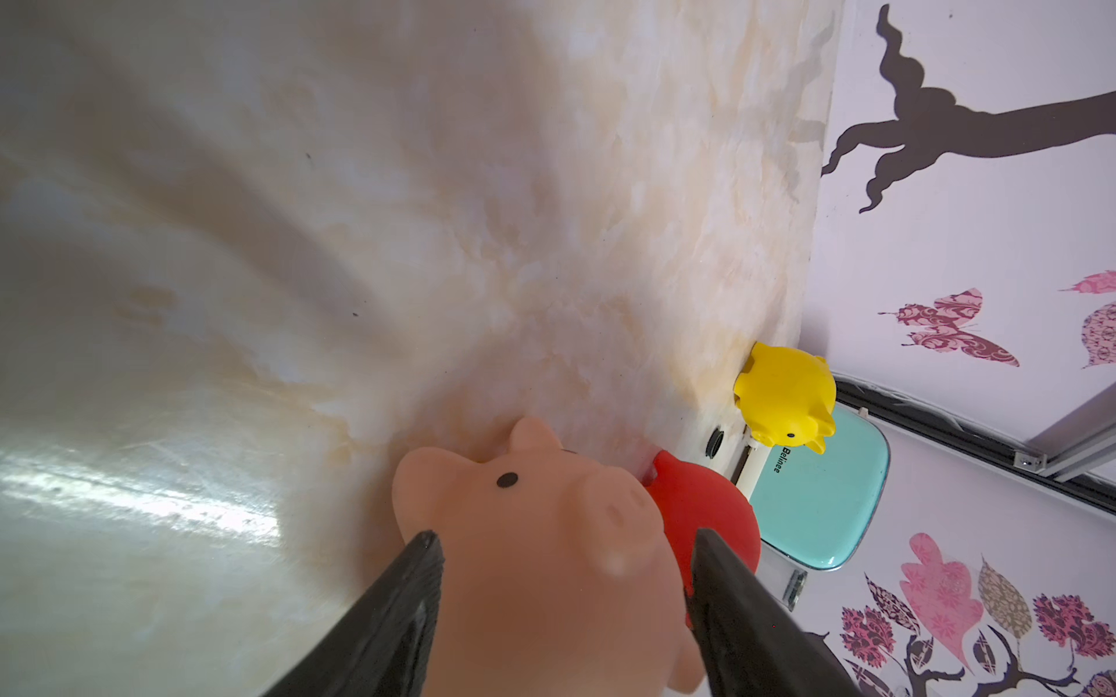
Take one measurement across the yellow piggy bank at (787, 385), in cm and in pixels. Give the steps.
True span ~ 11.0 cm
Endpoints: (779, 444), (793, 349)
Apparent span = sqrt((793 - 779)**2 + (444 - 349)**2) = 96 px
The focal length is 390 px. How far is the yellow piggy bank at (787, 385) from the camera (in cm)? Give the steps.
Depth = focal length * true span / apparent span = 390 * 11.0 / 96 = 44.7 cm
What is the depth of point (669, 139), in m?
0.209
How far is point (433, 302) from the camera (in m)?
0.135
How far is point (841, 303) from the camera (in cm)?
71.4
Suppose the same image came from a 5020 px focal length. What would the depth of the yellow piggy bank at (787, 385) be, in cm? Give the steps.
Depth = focal length * true span / apparent span = 5020 * 11.0 / 96 = 575.2 cm
